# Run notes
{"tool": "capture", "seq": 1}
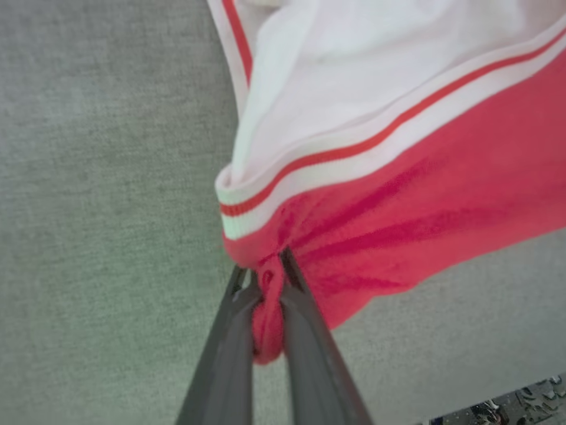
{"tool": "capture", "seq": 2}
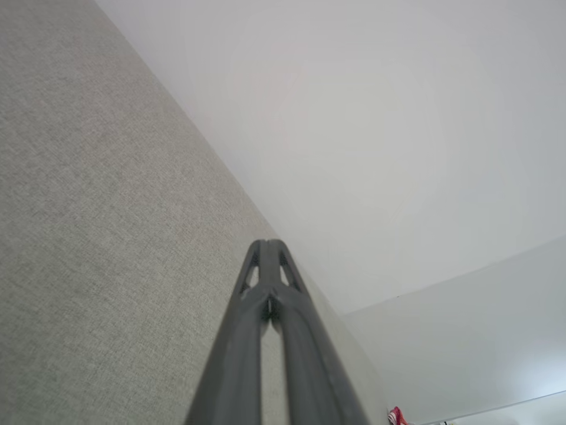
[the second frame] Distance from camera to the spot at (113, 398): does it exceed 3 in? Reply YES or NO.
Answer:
YES.
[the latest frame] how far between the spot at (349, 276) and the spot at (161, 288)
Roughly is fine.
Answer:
About 27 in apart.
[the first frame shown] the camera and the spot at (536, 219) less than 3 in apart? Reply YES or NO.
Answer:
NO.
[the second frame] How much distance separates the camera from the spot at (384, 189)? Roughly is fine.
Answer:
Estimated at 25 in.
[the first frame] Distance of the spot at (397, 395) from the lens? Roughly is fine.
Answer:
7 in, roughly.
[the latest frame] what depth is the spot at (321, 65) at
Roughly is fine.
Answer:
About 20 in.
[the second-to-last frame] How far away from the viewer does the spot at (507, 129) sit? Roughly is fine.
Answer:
Somewhere near 5 in.
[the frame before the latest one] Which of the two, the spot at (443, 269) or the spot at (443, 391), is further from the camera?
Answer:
That's the spot at (443, 391).
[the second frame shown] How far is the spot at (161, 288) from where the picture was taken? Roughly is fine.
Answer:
8 in, roughly.
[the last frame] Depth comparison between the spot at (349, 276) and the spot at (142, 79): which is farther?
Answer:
My answer is the spot at (349, 276).
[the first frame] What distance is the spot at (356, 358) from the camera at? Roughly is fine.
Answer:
Approximately 6 in.
